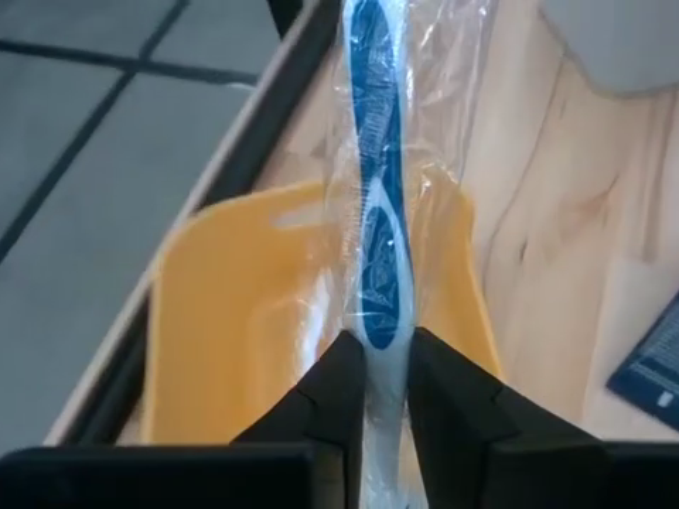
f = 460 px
In this image, the depth of pixel (x=556, y=245) is roughly 10.2 inches.
The depth of pixel (x=24, y=259) exceeds that of pixel (x=676, y=108) by 52.9 inches.
When pixel (x=617, y=400) and pixel (x=58, y=332) are compared by camera distance, the farther is pixel (x=58, y=332).
Ranking pixel (x=31, y=253) and pixel (x=541, y=389) by depth, the farther comes out as pixel (x=31, y=253).
The 3D distance between pixel (x=541, y=389) and pixel (x=31, y=253) comes to 72.7 inches.
The vector from pixel (x=676, y=108) to pixel (x=617, y=400) has a length of 7.5 inches.
